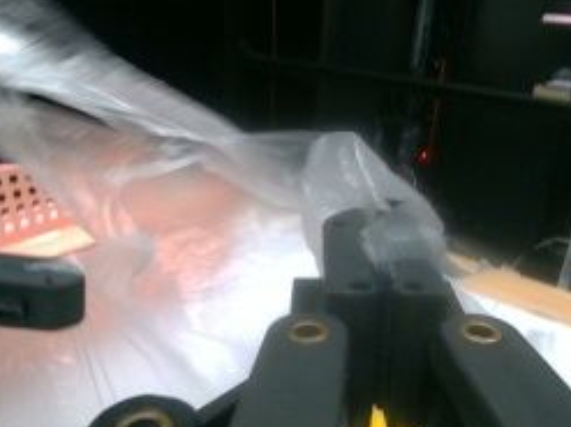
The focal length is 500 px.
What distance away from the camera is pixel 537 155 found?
1.629 meters

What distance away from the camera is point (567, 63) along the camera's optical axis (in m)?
1.618

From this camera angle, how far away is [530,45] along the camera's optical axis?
1.689m

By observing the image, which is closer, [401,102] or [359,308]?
[359,308]

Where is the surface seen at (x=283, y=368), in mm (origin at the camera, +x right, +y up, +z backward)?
(0, -20, -63)

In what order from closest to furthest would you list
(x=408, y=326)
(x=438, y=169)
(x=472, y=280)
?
(x=408, y=326)
(x=472, y=280)
(x=438, y=169)

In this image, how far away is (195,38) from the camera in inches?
59.48

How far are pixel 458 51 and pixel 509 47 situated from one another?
197 millimetres

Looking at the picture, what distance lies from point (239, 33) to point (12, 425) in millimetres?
1327

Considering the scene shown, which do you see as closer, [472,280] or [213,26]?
[472,280]

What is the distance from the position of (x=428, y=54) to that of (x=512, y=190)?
0.629 m

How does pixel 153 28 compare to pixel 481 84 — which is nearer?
pixel 153 28

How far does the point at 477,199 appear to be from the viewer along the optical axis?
186.0 centimetres

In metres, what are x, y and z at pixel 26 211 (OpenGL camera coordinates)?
(-0.260, 0.002, -0.529)

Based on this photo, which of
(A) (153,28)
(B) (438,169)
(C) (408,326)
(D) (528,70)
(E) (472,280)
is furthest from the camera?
(B) (438,169)

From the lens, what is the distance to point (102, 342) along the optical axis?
1.257ft

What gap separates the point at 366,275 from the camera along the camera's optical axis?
0.086 meters

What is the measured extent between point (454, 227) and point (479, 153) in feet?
1.017

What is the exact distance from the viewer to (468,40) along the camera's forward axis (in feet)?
6.063

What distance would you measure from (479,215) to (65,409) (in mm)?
1780

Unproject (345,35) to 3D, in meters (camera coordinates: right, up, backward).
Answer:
(0.194, 0.564, -1.613)

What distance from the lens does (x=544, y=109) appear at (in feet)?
3.261

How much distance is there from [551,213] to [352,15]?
3.039 feet
